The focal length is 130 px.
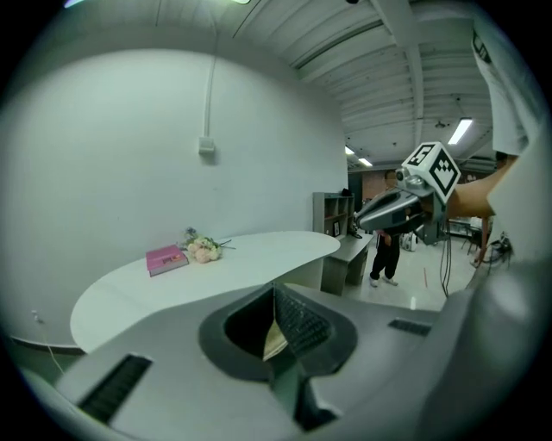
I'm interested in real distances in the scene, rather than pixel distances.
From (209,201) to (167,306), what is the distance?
0.57 meters

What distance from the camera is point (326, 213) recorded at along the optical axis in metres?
1.43

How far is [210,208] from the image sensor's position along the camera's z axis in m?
0.70

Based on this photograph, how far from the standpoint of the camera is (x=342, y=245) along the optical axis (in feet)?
4.47

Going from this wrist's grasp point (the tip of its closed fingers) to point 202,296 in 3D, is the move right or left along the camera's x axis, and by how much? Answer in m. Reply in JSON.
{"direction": "left", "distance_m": 0.202}

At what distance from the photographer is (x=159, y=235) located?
53.9 cm

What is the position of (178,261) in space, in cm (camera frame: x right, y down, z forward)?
(-37.6, 16.1, 42.3)

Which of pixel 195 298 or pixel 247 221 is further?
pixel 247 221

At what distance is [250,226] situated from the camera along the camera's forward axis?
87.7cm

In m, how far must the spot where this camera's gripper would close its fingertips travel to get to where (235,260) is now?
0.44

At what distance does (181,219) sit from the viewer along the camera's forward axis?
1.995ft

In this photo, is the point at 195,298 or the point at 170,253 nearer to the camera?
the point at 195,298

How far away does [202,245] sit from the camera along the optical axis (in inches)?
18.88

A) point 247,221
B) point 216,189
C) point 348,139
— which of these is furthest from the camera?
point 348,139

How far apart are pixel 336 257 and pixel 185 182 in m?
1.27

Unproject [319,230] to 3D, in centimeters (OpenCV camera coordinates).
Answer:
(44.4, 10.4, 126.5)

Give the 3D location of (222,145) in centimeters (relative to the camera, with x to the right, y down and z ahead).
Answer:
(-31.7, -45.6, 69.4)

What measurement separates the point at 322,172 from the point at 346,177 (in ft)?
2.26

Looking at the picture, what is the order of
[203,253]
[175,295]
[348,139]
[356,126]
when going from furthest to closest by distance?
[348,139]
[356,126]
[203,253]
[175,295]

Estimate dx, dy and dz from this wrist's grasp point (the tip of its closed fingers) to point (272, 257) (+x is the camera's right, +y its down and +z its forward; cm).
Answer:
(-2.1, 10.0, 41.6)

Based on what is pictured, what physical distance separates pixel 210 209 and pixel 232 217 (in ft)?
0.47

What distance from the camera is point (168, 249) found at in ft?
1.71

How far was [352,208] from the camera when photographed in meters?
1.67

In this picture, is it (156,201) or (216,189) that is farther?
(216,189)

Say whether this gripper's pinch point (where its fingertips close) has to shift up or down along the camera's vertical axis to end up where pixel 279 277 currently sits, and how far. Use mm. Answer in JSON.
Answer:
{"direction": "down", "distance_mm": 132}

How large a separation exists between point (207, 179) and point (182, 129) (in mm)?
324

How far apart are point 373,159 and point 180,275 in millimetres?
6295
